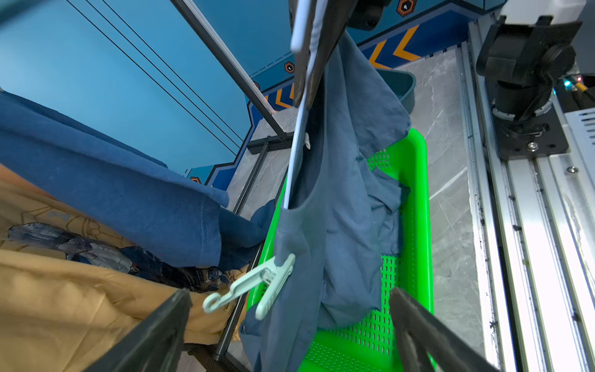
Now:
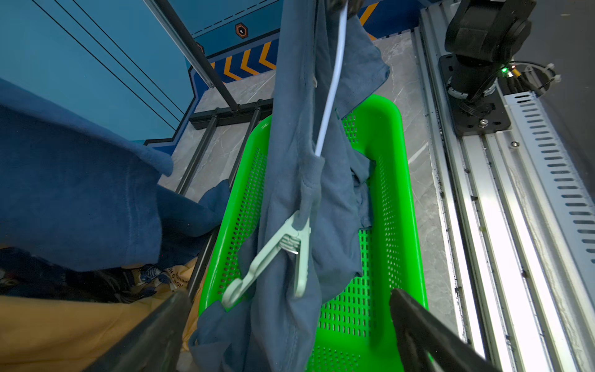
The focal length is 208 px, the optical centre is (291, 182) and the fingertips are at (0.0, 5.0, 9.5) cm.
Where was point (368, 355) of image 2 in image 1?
[388, 370]
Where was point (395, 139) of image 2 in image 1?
[419, 170]
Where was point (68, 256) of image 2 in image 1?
[169, 256]
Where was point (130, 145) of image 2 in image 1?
[204, 189]
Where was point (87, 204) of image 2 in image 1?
[180, 225]
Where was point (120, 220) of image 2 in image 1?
[197, 235]
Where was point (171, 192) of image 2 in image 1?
[230, 212]
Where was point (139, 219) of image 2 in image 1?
[208, 235]
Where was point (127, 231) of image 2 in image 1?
[201, 243]
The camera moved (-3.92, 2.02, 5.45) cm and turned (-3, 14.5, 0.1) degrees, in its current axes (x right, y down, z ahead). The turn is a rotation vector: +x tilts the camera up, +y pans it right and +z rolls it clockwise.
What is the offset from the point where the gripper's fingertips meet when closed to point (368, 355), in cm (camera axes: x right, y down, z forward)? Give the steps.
Same point in image 1: (388, 370)
Lens distortion: small
Corrected for the turn = (388, 370) rotated by (3, -14.5, -0.1) degrees = (327, 338)
Parallax in x = 327 - 368 = -41 px
Pixels from centre = 327 - 291 = 36 px
Depth = (focal length × move right - pixels from centre × move ahead) / parallax = (208 × (-3.92) - 36 × 5.45) / (-41) = (-815.36 - 196.2) / (-41) = -1011.56 / (-41) = 24.7 cm
Right of the camera ≈ 9.1 cm
Down from the camera ≈ 19.2 cm
Offset = (right, down, depth) - fingertips = (9.1, 19.2, 24.7) - (0.0, 5.0, 9.5) = (9.1, 14.2, 15.2) cm
Would closing now pinch that exact spot? no
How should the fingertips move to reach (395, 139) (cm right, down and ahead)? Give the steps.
Same point in image 1: (419, 170)
Lens distortion: small
Corrected for the turn = (419, 170) rotated by (3, -14.5, -0.1) degrees = (355, 161)
Parallax in x = 355 - 395 = -40 px
Pixels from centre = 355 - 291 = 64 px
Depth = (focal length × move right - pixels from centre × move ahead) / parallax = (208 × (-3.92) - 64 × 5.45) / (-40) = (-815.36 - 348.8) / (-40) = -1164.16 / (-40) = 29.1 cm
Right of the camera ≈ 14.6 cm
Down from the camera ≈ -5.6 cm
Offset = (right, down, depth) - fingertips = (14.6, -5.6, 29.1) - (0.0, 5.0, 9.5) = (14.6, -10.6, 19.6) cm
Would closing now pinch that exact spot? no
